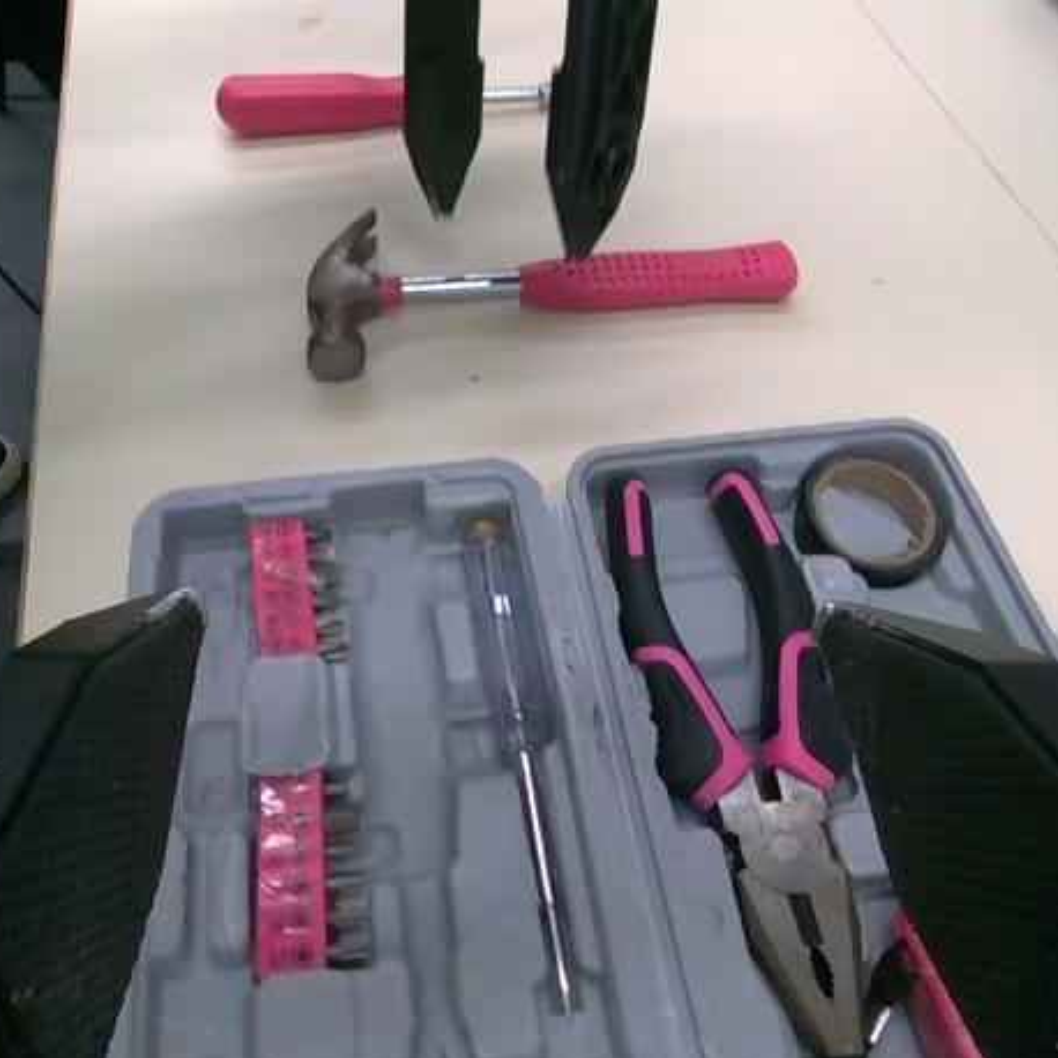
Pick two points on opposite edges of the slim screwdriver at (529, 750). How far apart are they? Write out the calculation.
True size ≈ 12.4 cm
Opposite edges: (487, 523), (576, 1005)
Size in pixels = √((576 − 487)² + (1005 − 523)²) = 490 px
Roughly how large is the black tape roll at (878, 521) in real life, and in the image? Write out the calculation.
True size ≈ 4.2 cm
Opposite edges: (802, 484), (941, 553)
Size in pixels = √((941 − 802)² + (553 − 484)²) = 155 px
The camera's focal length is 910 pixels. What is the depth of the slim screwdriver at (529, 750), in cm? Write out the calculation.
Depth = focal length × true size ÷ size in pixels = 910 × 12.4 ÷ 490 = 23.0 cm
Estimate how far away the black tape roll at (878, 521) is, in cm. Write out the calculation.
Depth = focal length × true size ÷ size in pixels = 910 × 4.2 ÷ 155 = 24.7 cm
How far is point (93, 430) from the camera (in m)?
0.301
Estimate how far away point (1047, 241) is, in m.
0.349
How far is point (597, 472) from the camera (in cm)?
26.6
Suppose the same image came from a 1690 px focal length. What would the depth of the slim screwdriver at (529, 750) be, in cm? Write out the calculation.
Depth = focal length × true size ÷ size in pixels = 1690 × 12.4 ÷ 490 = 42.8 cm
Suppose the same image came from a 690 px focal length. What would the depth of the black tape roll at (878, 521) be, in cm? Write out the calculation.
Depth = focal length × true size ÷ size in pixels = 690 × 4.2 ÷ 155 = 18.7 cm
